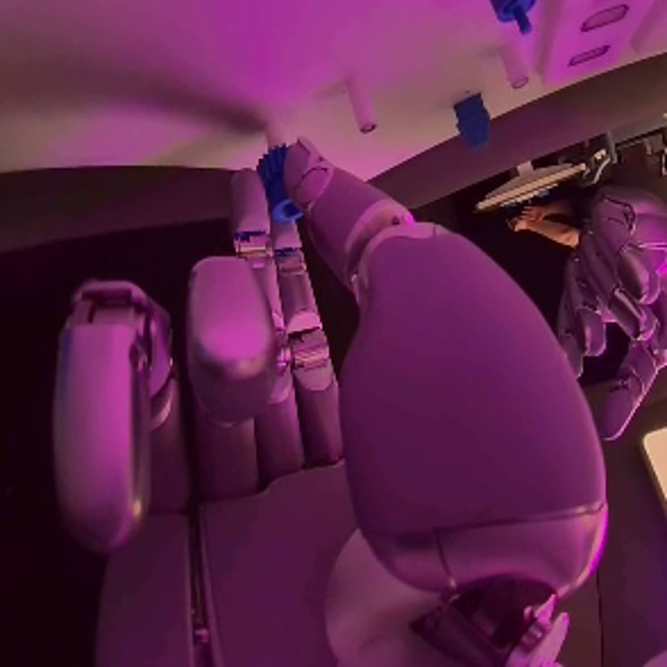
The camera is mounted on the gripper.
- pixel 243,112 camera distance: 10.2cm
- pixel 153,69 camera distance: 6.3cm
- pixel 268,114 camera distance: 11.1cm
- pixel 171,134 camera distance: 9.6cm
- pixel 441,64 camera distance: 10.8cm
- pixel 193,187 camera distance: 14.2cm
